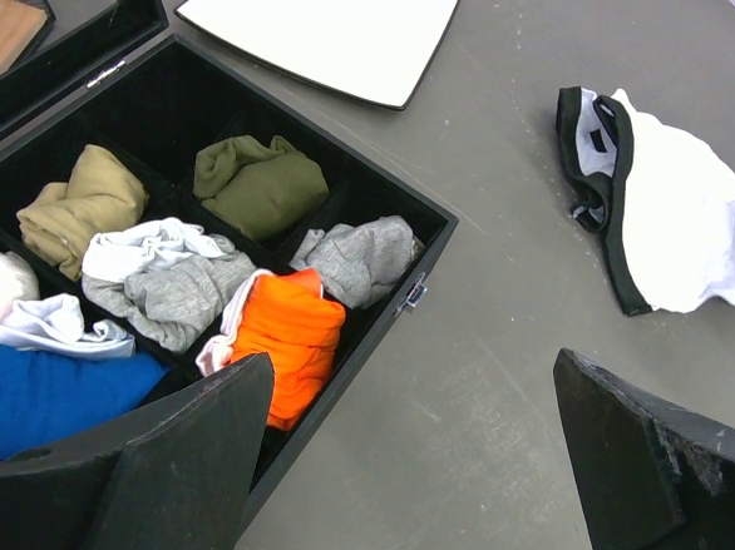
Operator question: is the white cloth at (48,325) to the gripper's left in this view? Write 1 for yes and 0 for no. 1
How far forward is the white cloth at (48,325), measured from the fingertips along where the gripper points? Around 71mm.
